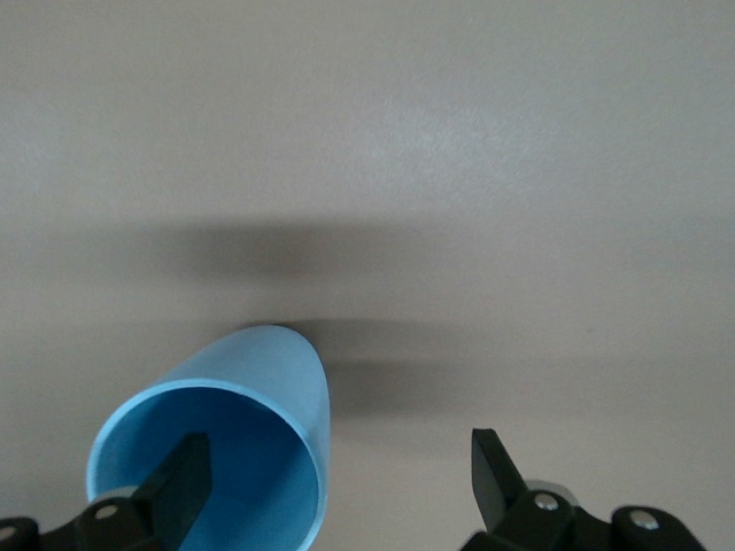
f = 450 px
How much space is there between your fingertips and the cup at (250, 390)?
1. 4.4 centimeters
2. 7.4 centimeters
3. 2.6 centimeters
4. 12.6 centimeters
1
